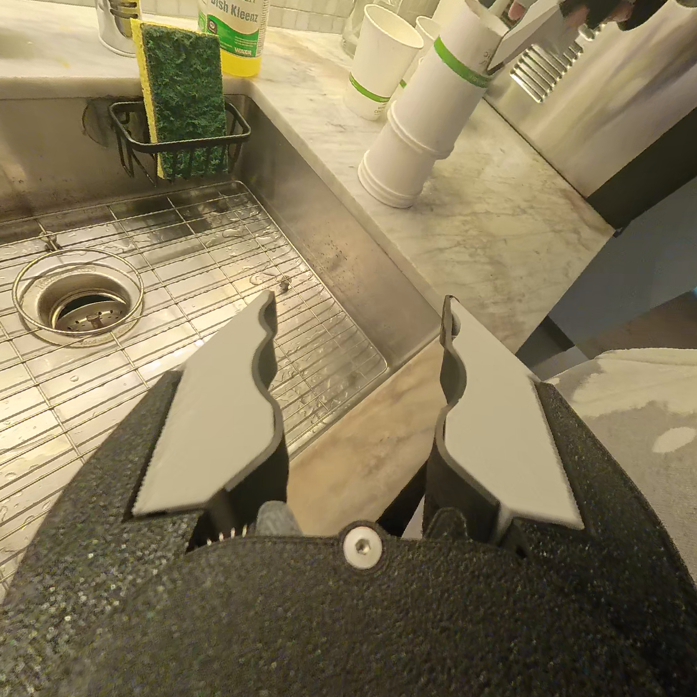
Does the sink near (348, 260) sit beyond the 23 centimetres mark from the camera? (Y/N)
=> Y
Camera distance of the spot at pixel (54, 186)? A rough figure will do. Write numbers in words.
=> Forty centimetres
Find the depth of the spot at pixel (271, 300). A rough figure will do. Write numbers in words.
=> Thirteen centimetres
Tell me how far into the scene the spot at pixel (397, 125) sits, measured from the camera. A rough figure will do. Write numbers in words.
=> Thirty-six centimetres
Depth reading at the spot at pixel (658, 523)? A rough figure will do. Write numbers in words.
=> Six centimetres
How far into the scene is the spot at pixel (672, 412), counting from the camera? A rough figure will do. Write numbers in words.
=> Eighteen centimetres
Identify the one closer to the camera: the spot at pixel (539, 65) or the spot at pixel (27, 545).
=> The spot at pixel (27, 545)
